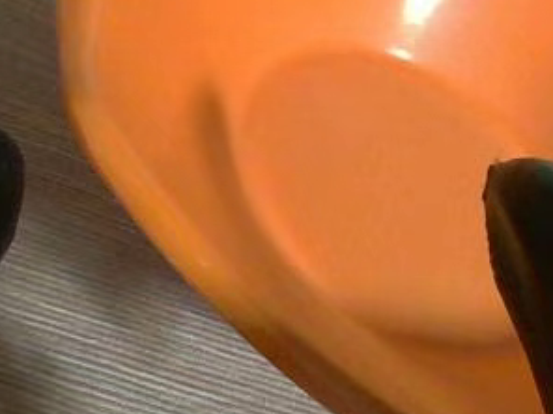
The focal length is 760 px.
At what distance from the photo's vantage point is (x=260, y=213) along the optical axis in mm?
180

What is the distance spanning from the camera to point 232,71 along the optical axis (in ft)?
0.642

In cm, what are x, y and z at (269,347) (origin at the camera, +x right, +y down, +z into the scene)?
(-0.1, 1.7, 9.5)

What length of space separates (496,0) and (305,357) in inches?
6.31

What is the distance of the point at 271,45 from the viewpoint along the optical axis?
0.208m

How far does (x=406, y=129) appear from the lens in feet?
0.720

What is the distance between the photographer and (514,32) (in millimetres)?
223

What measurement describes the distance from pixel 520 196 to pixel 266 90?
0.115 metres

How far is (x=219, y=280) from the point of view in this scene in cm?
9.4

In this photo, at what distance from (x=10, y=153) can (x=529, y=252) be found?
0.068 meters

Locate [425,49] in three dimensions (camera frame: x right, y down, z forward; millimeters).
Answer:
(44, -47, 226)

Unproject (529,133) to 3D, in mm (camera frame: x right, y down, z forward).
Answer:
(71, -22, 223)

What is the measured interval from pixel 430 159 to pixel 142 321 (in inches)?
4.01

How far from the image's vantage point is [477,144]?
0.225 metres

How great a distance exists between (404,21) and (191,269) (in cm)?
15.1

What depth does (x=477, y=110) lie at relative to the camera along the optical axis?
22.6cm

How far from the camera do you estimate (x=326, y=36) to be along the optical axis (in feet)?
0.715
